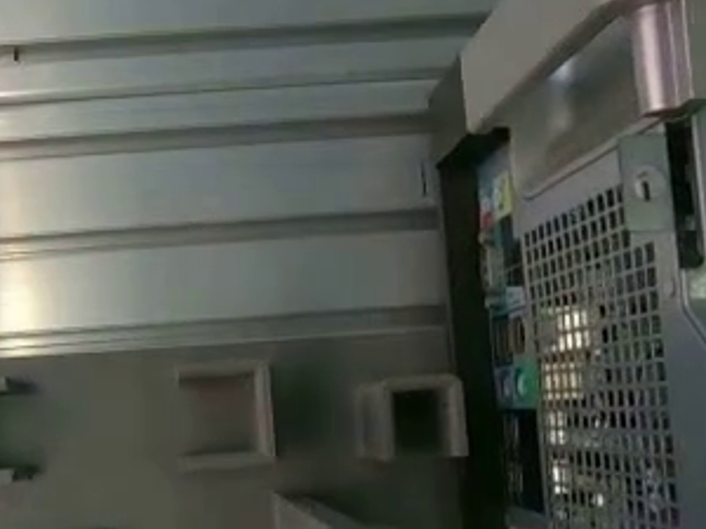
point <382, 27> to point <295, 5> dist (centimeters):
4
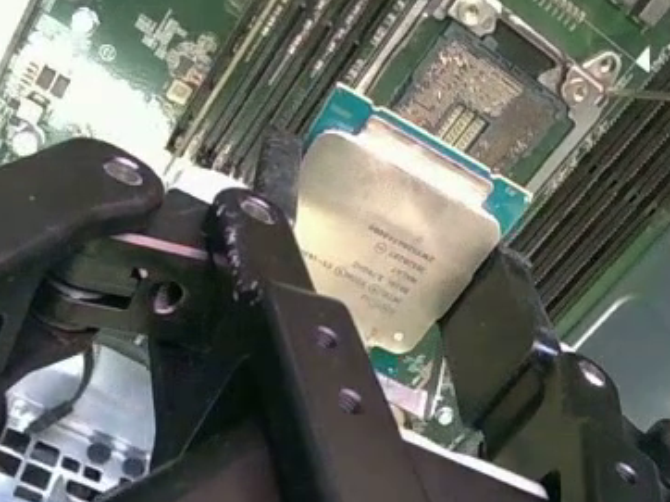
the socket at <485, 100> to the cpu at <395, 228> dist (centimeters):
12
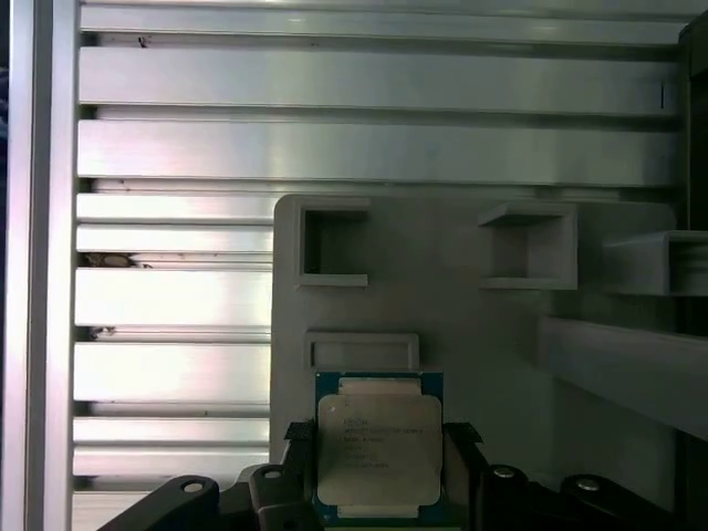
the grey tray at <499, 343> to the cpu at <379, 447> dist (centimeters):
11
